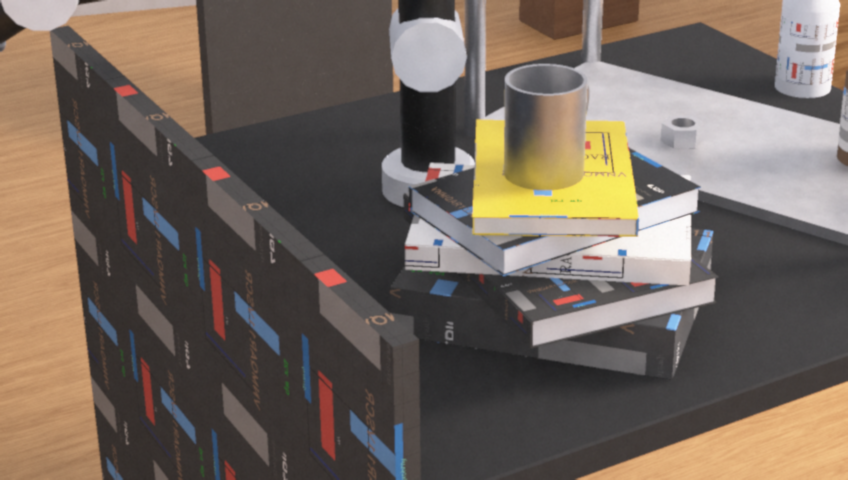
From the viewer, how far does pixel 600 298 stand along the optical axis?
53.13 inches

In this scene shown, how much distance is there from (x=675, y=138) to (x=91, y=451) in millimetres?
1031

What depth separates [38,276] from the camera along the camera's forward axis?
2.81 m

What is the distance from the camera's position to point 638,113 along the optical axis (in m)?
1.83

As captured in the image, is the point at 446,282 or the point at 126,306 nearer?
the point at 446,282

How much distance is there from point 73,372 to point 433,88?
114.4cm

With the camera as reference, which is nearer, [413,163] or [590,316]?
[590,316]

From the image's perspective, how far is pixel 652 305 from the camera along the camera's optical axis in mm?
1366

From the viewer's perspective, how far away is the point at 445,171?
1507 millimetres

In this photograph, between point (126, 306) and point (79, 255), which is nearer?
point (126, 306)

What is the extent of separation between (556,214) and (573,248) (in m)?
0.04

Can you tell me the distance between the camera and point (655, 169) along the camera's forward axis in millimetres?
1451

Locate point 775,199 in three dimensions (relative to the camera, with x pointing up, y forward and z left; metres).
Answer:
(0.039, 1.640, -0.338)

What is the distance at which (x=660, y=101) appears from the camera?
6.086 feet

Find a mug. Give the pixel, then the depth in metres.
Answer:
[545,126], 1.353 metres

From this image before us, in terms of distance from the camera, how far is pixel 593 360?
4.563ft

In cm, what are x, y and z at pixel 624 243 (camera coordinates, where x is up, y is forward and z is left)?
(-0.3, 138.2, -16.3)
